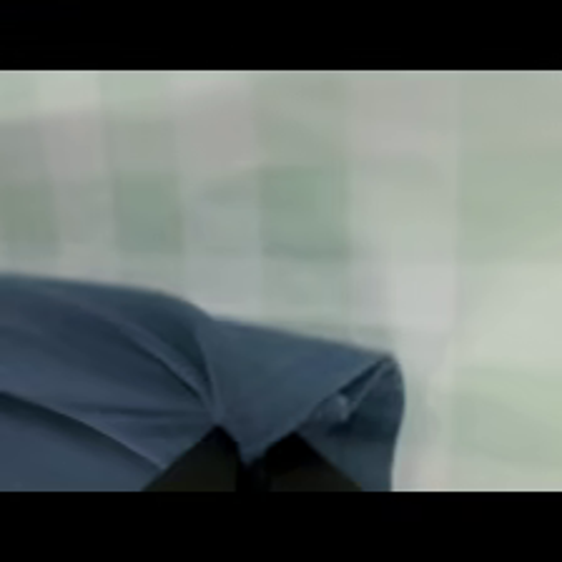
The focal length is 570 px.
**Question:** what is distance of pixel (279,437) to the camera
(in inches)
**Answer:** About 6.5 inches.

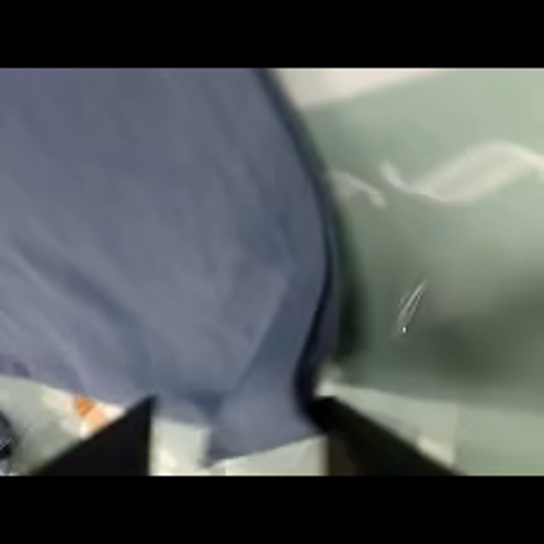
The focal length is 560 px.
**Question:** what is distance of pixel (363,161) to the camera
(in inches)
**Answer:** About 5.1 inches.

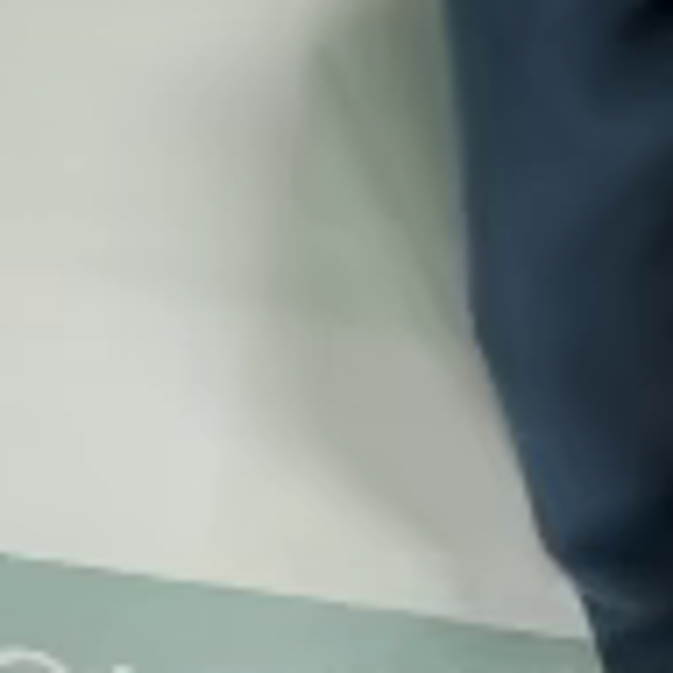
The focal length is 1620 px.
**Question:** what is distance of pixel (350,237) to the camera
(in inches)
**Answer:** About 9.3 inches.

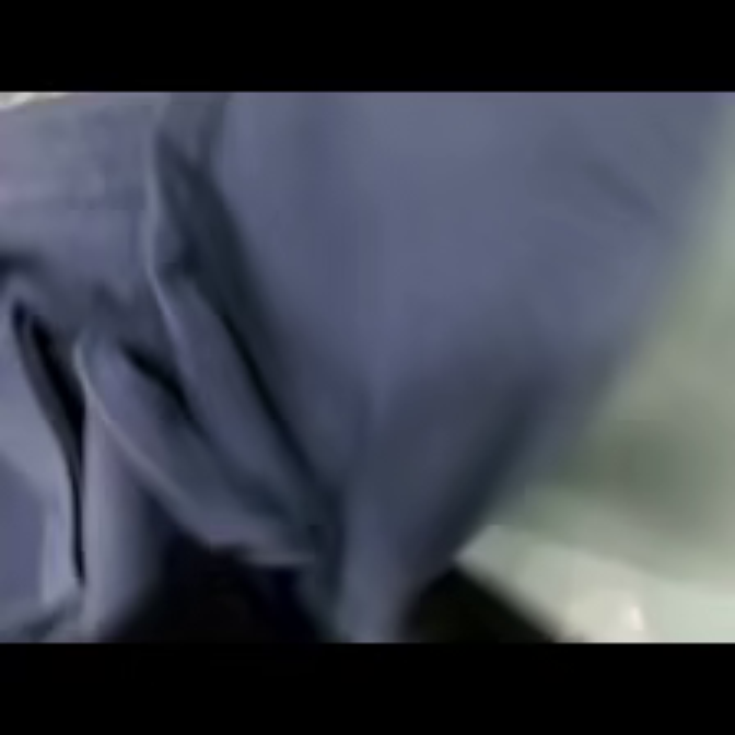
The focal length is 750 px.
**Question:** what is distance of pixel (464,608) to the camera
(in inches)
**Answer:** About 5.7 inches.

